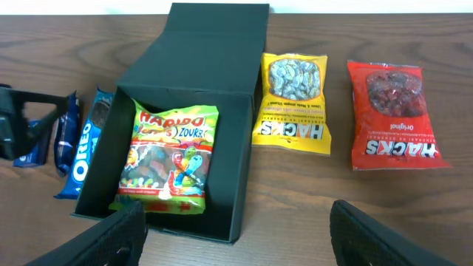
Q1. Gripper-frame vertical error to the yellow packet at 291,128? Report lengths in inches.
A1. Down by 2.8 inches

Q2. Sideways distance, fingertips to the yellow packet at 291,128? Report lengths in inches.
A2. Right by 3.2 inches

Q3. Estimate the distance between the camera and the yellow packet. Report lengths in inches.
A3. Around 13.8 inches

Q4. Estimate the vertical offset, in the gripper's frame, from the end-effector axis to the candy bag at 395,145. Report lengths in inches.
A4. Down by 3.2 inches

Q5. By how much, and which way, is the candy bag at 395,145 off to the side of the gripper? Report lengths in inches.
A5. Right by 8.6 inches

